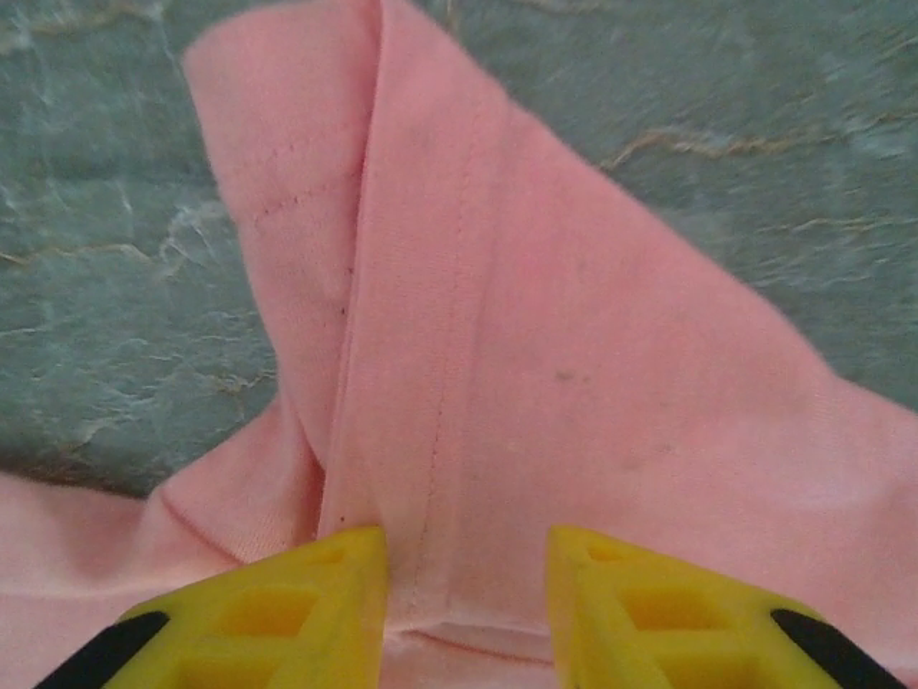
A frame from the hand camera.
The pink shirt at column 574, row 359 lies roughly 3.7 cm from the fingertips.
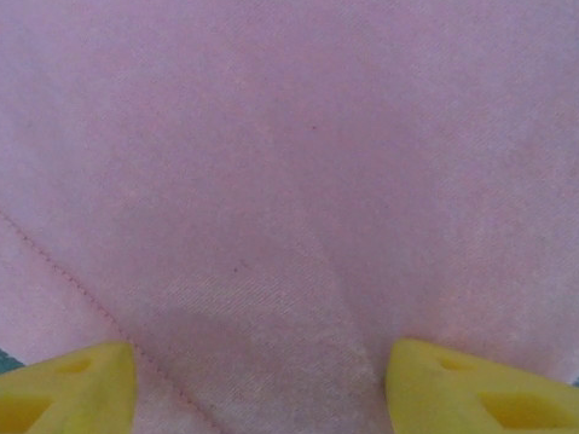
The flat pink cloth at column 255, row 116 lies roughly 4.9 cm from the fingertips.
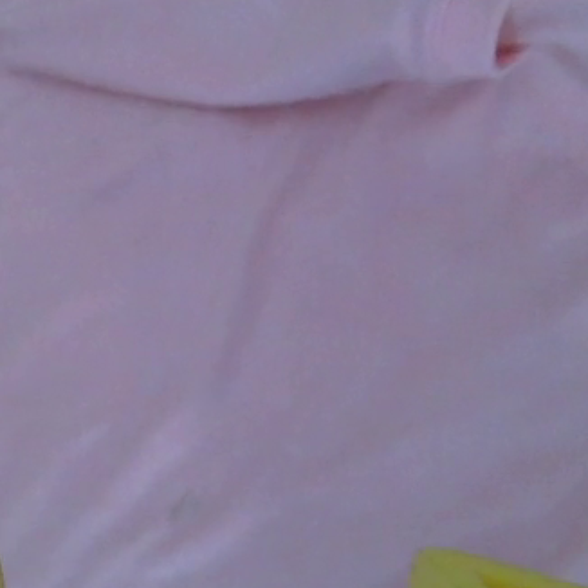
The collar at column 466, row 17 lies roughly 24.2 cm from the fingertips.
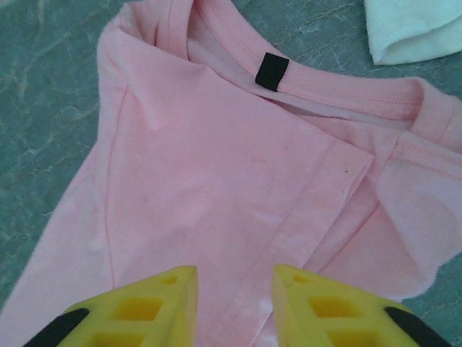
The off-white t-shirt at column 412, row 30 lies roughly 14.7 cm from the fingertips.
